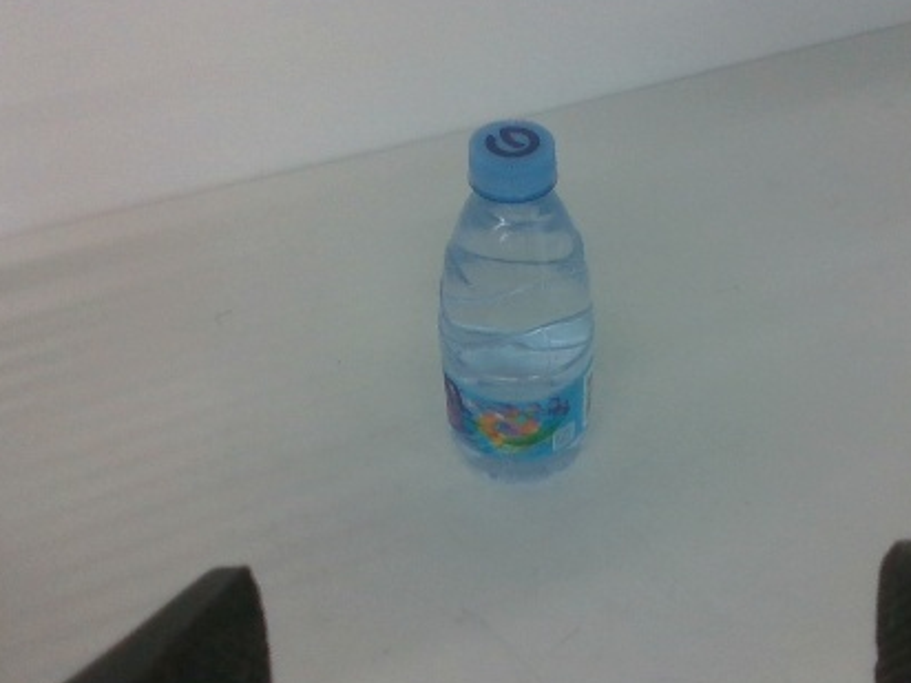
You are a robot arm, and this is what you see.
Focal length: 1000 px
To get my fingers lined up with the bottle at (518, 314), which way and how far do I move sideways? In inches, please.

left: 0.6

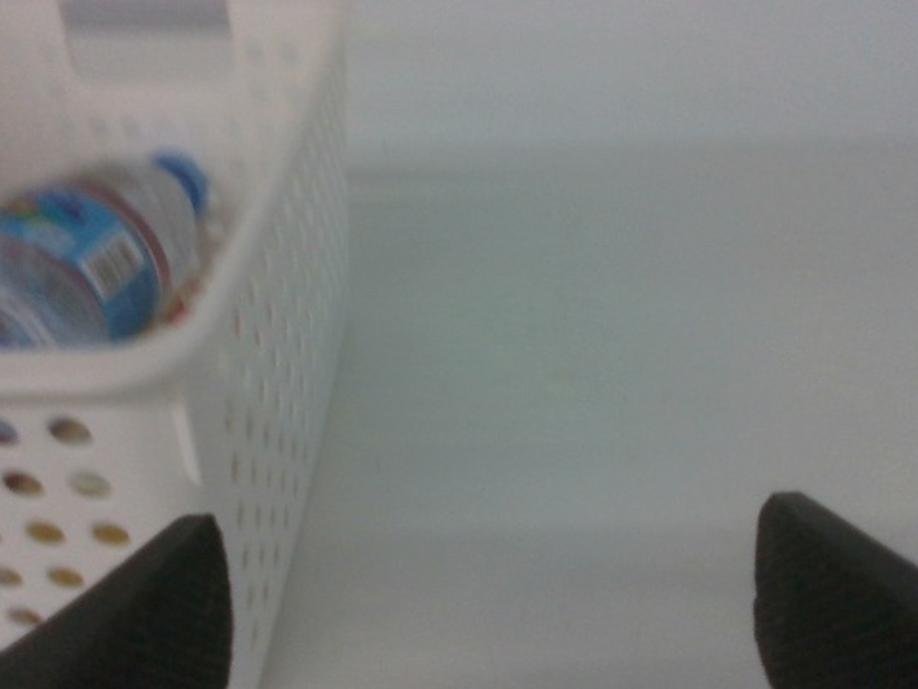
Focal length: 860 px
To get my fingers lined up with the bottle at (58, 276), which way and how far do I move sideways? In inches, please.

left: 5.9

